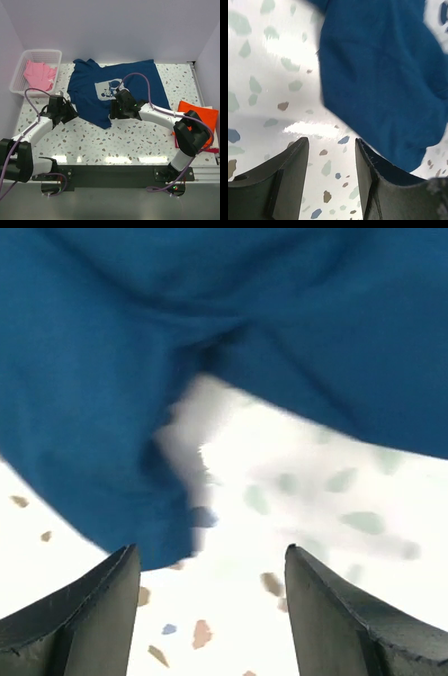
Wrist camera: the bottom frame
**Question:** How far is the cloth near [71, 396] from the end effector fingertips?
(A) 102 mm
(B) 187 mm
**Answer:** A

